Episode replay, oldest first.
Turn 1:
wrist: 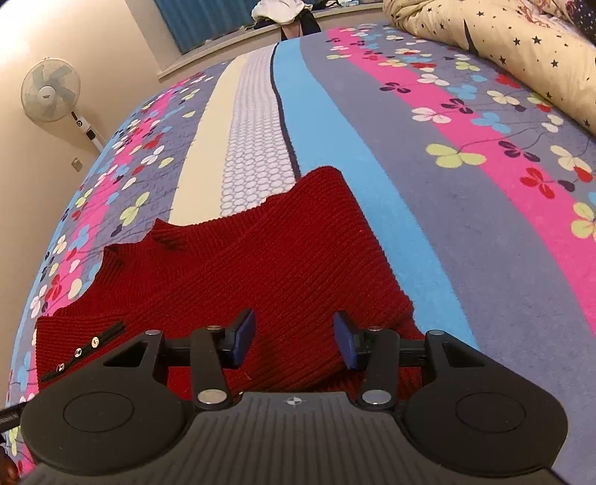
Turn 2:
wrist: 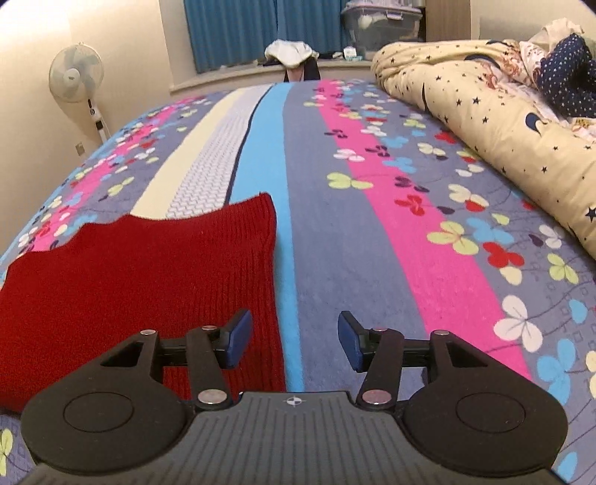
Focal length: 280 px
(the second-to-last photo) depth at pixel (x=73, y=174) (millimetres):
1405
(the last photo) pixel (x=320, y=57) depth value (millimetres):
1731
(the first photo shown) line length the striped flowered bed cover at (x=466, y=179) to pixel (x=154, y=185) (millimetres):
496
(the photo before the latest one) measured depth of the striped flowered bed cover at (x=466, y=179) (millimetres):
267
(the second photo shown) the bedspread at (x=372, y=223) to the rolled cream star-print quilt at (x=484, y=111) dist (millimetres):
453
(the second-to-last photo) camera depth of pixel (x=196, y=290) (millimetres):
208
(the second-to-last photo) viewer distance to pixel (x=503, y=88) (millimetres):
391
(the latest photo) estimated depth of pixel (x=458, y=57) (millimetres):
703
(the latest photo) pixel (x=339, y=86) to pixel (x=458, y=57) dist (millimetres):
578
